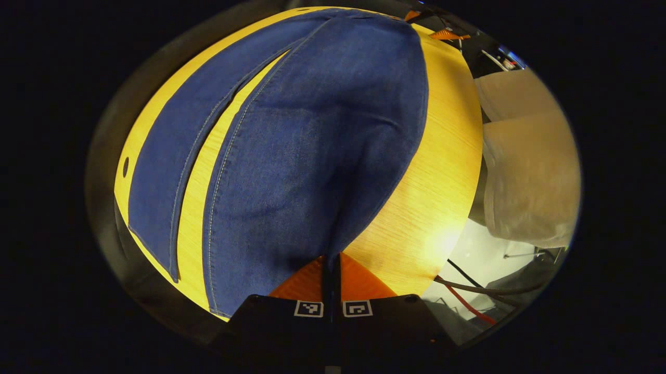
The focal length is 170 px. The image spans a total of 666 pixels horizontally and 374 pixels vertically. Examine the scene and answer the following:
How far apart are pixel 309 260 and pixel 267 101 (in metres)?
0.179

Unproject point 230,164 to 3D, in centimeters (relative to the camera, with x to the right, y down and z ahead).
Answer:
(-10.0, -2.9, 13.7)

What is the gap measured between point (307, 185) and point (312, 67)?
15.2 centimetres

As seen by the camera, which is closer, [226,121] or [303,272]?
[303,272]

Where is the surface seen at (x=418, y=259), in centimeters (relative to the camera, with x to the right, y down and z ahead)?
(8.4, 7.7, 13.7)

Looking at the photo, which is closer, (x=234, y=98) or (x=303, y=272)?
(x=303, y=272)

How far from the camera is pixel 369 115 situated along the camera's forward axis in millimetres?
136

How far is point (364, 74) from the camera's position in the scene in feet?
0.445

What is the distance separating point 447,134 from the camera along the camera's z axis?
0.459 ft

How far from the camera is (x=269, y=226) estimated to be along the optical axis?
135 millimetres

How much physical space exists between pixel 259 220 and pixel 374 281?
0.357 feet

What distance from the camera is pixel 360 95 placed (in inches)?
5.33

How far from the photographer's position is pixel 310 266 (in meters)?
0.114

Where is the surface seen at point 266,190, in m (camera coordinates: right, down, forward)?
(-0.058, -0.001, 0.135)

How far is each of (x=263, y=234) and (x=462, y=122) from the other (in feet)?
0.850

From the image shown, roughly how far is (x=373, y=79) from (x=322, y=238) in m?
0.187

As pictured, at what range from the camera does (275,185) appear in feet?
0.444

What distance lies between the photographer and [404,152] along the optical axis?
0.434 ft

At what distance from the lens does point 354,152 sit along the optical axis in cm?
13.6

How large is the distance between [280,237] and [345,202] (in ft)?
0.218
